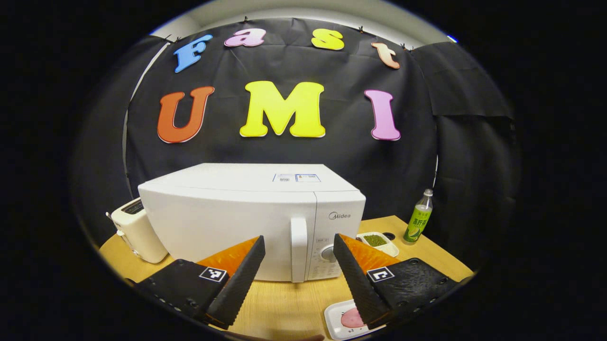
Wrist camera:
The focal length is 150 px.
Find the distance between the microwave at pixel (252, 219) and the camera.
a: 18.4 cm
b: 35.9 cm
a
distance camera the surface at (402, 112)
a: 211.3 cm
b: 89.9 cm
c: 137.9 cm
d: 58.7 cm
d
What's the camera's distance to the surface at (188, 133)?
a: 85.3 cm
b: 260.0 cm
c: 148.9 cm
d: 48.8 cm
d
how far away is the surface at (290, 227) from the camera in this shot
a: 12.9 cm
b: 18.1 cm
b
